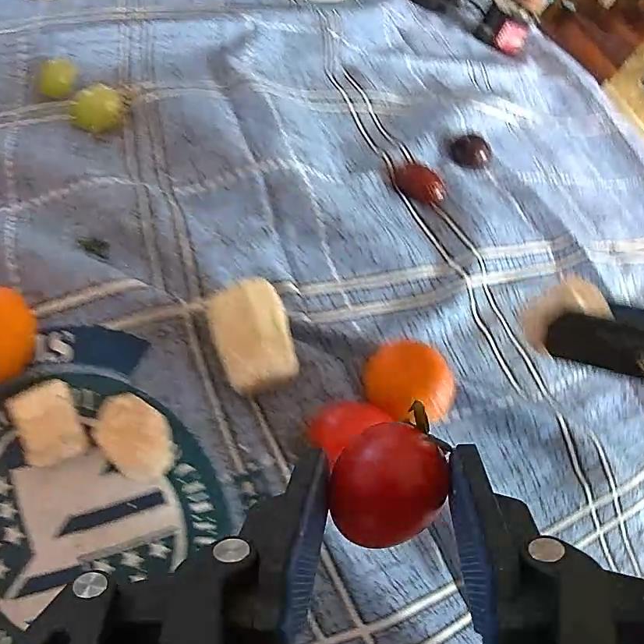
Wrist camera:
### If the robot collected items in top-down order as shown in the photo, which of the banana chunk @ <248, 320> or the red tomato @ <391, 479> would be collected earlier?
the banana chunk

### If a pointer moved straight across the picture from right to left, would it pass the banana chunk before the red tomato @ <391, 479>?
no

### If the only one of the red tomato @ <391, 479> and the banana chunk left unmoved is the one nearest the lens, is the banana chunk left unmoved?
no

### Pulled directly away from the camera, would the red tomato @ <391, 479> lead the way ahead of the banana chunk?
no

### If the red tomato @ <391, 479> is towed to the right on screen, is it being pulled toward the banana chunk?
no

